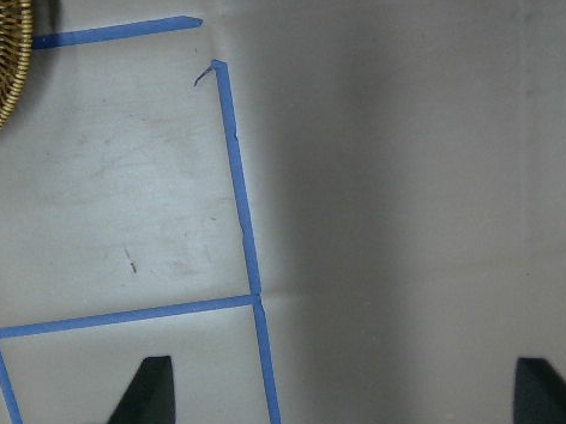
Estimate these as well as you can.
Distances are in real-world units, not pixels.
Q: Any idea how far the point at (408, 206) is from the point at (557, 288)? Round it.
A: 16cm.
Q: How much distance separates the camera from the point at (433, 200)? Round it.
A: 47cm.
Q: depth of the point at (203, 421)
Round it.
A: 52cm.
